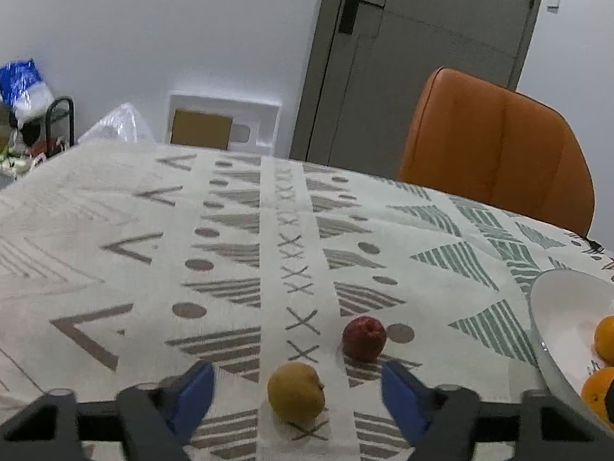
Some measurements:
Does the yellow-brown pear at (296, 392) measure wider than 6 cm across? no
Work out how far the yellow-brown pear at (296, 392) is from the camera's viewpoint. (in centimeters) 17.4 cm
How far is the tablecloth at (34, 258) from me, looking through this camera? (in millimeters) 231 mm
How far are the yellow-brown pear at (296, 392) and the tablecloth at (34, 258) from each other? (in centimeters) 19.9 cm
